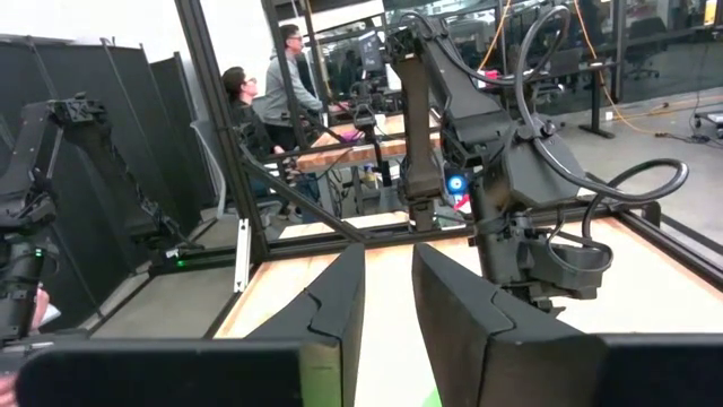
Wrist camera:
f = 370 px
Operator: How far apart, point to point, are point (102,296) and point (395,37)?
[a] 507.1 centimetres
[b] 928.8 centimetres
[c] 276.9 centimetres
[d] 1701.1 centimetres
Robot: [c] 276.9 centimetres
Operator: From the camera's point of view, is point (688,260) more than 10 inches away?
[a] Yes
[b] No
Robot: [a] Yes
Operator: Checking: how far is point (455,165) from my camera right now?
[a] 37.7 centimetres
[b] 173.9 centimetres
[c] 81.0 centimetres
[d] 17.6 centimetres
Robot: [a] 37.7 centimetres
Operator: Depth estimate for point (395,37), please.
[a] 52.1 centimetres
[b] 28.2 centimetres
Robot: [a] 52.1 centimetres
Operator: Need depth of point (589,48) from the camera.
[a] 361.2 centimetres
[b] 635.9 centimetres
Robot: [a] 361.2 centimetres
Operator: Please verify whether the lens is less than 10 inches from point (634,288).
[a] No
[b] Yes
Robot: [a] No
